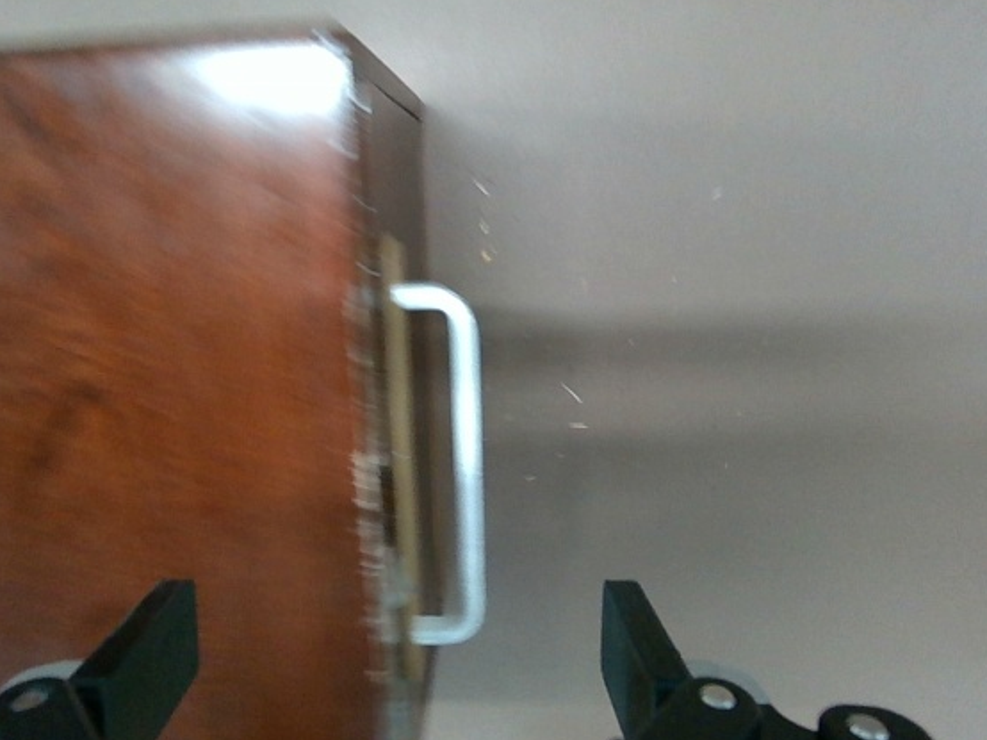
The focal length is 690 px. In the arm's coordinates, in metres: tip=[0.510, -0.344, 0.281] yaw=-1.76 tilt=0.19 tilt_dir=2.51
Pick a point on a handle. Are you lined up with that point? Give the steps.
Handle: pixel (446, 630)
Going straight down, the gripper lands at: (466, 326)
Error right in the image: about -0.001 m
Error up in the image: about -0.105 m
Image right, in the arm's axes = (cos(yaw), sin(yaw)) = (cos(-1.76), sin(-1.76)) = (-0.188, -0.982)
Image up, in the arm's axes = (-sin(yaw), cos(yaw)) = (0.982, -0.188)
Move = error right * image right + error up * image up = -0.001 * (-0.188, -0.982) + (-0.105) * (0.982, -0.188) = (-0.103, 0.021) m
Goal = tip + move = (0.510, -0.344) + (-0.103, 0.021) = (0.407, -0.323) m
Length of the move = sqrt((-0.103)^2 + 0.021^2) = 0.105 m
Lined up (within 0.02 m)? 0.105 >= 0.02, so no
